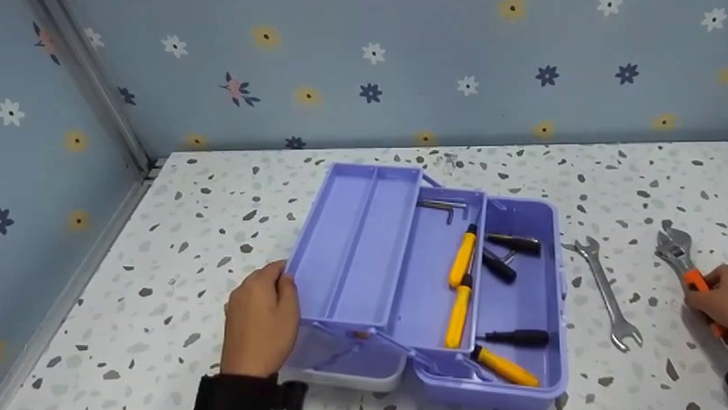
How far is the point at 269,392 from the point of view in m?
0.428

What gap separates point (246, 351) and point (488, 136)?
56.3 cm

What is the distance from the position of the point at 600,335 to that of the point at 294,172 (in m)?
0.540

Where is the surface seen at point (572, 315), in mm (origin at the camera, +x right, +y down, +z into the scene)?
(262, 140, 569)

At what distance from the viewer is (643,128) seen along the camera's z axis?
769 millimetres

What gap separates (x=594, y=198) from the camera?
2.296 ft

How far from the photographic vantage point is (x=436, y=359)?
1.551ft

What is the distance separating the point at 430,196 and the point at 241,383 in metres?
0.324

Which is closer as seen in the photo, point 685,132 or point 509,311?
point 509,311

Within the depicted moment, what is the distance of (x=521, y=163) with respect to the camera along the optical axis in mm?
776

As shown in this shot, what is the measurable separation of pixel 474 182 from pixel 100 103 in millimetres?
623

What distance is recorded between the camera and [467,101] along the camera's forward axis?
0.780 metres

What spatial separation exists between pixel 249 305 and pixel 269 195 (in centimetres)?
36.8

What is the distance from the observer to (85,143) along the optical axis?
0.823m

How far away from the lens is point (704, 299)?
1.622ft

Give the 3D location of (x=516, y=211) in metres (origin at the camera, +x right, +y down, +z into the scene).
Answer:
(0.210, 0.009, 0.625)

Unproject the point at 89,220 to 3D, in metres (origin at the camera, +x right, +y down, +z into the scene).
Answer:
(-0.431, 0.022, 0.834)

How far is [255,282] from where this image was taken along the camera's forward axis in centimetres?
46.5

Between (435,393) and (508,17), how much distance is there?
0.534 m
